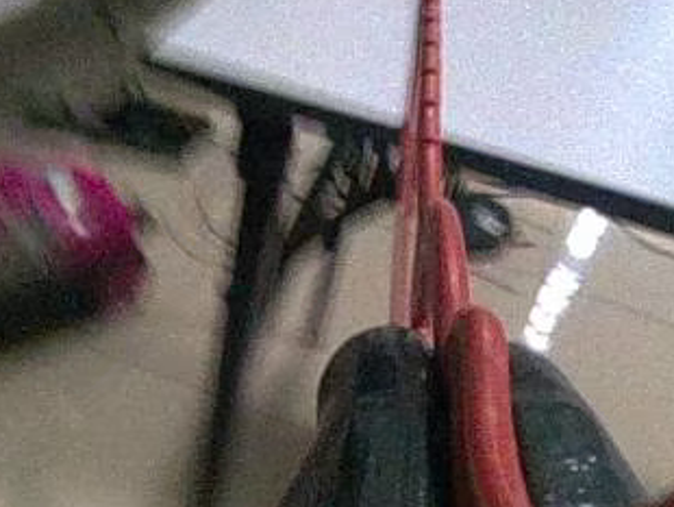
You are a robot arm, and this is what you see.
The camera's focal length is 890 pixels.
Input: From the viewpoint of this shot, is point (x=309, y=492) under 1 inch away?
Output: No
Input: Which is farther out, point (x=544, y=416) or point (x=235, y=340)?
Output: Point (x=235, y=340)
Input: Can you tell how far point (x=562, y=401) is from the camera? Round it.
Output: 3 inches
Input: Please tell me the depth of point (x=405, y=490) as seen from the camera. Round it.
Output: 3 inches
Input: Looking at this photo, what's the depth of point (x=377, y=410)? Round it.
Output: 3 inches
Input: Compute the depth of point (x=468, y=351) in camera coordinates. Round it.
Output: 3 inches
